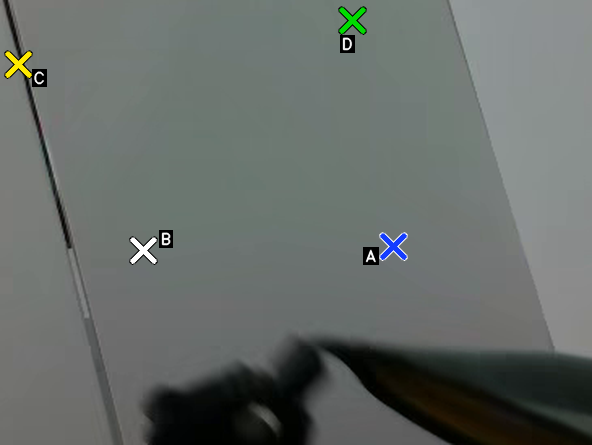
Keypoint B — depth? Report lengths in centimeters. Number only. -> 80.1
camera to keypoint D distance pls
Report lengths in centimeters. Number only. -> 88.9
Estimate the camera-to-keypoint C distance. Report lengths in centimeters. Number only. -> 79.5
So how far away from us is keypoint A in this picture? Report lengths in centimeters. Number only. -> 86.4
